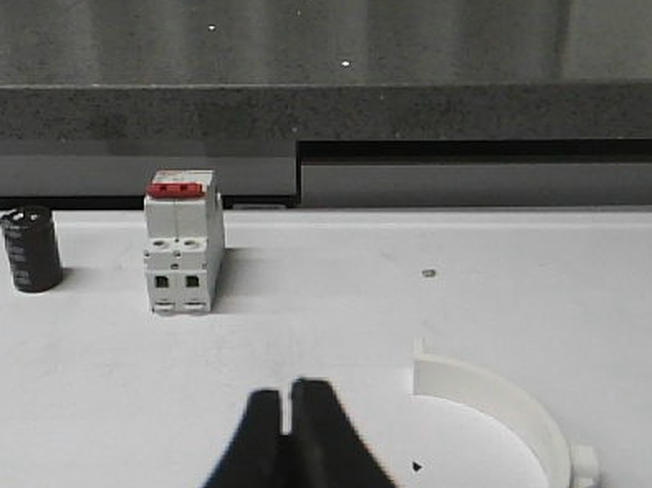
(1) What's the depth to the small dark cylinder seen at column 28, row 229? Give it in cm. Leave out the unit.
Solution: 48.3
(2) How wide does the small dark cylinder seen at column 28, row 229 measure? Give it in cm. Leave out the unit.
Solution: 2.8
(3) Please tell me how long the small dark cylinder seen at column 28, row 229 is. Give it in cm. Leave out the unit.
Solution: 5.2
